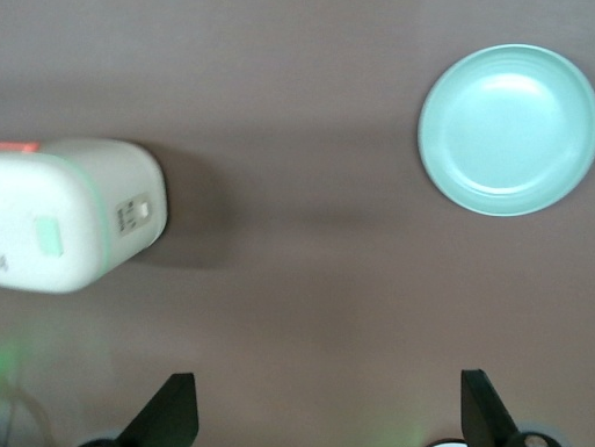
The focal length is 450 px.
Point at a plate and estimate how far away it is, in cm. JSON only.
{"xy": [509, 129], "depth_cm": 52.6}
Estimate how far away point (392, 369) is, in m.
0.67
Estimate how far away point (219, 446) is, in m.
0.79
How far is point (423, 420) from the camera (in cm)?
68.4
